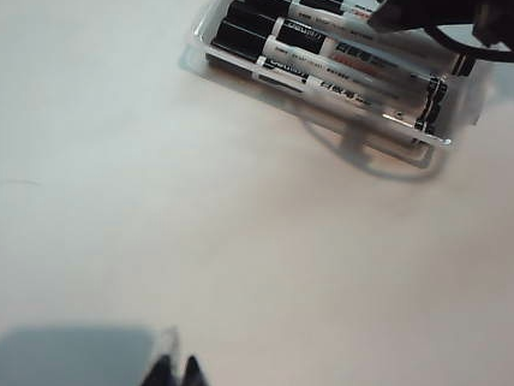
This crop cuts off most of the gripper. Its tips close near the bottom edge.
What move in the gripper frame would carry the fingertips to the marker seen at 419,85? 12.2 cm right, 4.1 cm down and 24.7 cm forward
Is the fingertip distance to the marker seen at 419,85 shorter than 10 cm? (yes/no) no
